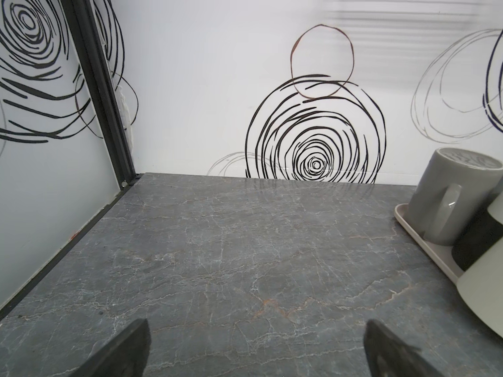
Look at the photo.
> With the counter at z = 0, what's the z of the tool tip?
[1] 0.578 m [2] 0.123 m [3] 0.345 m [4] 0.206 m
2
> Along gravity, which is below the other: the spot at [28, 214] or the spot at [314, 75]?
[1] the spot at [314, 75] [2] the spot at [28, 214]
2
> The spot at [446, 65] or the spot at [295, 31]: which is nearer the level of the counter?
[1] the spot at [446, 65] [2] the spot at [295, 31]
1
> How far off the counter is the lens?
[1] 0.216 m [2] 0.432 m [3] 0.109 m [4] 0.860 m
1
